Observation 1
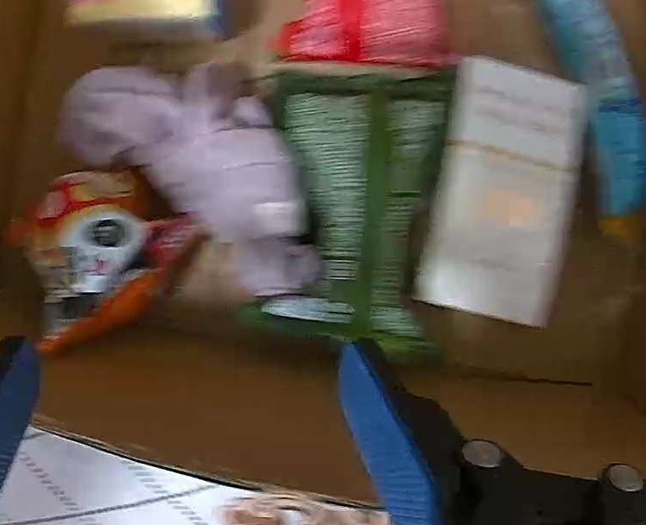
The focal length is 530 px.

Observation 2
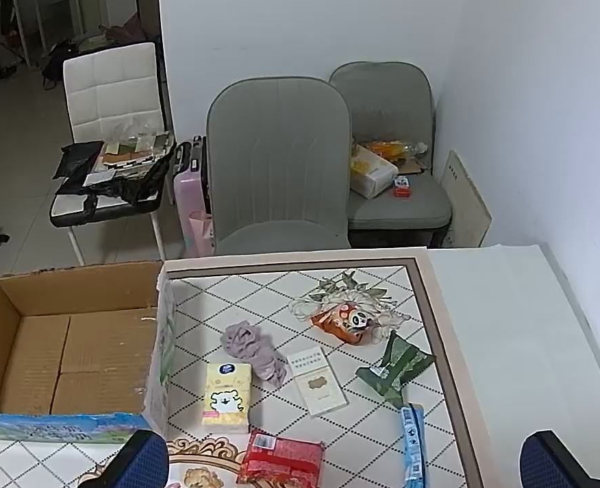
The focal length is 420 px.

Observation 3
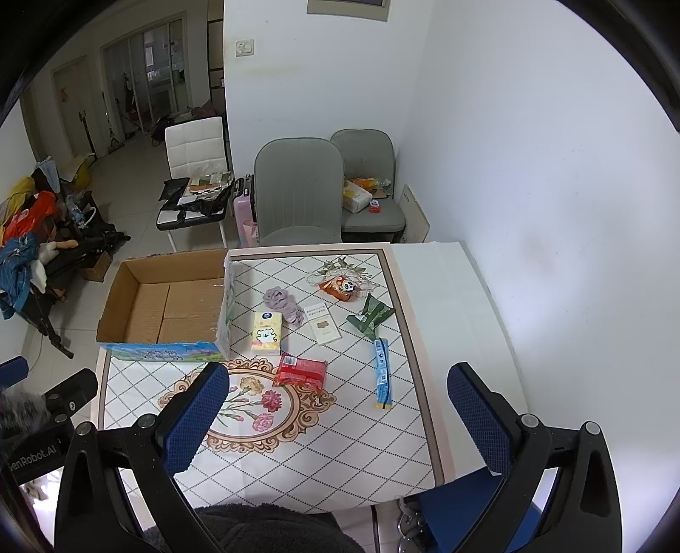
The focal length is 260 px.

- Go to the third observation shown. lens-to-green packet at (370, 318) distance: 591 mm.
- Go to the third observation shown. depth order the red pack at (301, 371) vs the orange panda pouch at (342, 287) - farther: The orange panda pouch.
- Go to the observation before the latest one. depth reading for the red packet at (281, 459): 485 mm.
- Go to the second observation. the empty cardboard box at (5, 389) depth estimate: 554 mm.
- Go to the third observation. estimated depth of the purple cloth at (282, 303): 620 mm.
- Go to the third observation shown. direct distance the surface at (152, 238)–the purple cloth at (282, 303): 1727 mm.
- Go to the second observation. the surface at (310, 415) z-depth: 558 mm.
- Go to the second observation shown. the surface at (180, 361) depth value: 616 mm.
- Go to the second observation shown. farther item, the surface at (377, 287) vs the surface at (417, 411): The surface at (377, 287).
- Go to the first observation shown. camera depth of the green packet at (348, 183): 186 mm.
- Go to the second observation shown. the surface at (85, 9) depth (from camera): 3296 mm.
